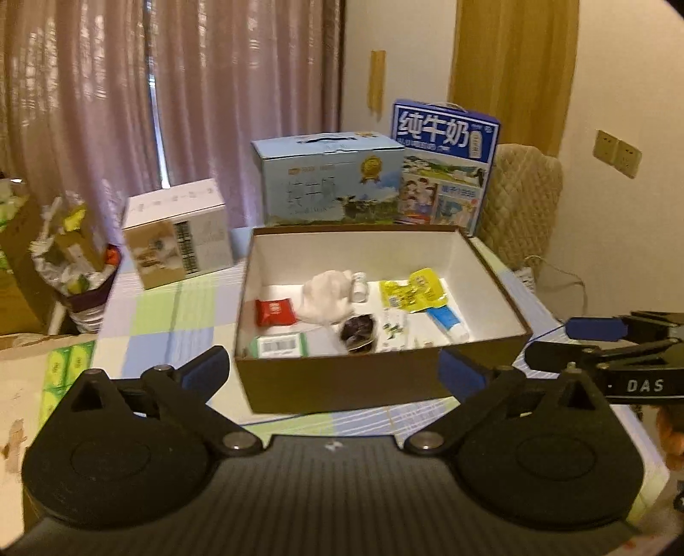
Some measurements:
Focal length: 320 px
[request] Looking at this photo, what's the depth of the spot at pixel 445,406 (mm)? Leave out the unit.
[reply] 374
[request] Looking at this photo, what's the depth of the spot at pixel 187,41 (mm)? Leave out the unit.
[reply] 968
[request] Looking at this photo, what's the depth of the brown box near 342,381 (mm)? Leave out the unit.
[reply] 319
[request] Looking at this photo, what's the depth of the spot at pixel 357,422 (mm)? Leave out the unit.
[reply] 358
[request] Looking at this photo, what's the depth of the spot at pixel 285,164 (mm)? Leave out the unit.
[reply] 501
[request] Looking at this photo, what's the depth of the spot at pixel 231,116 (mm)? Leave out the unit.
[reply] 1268
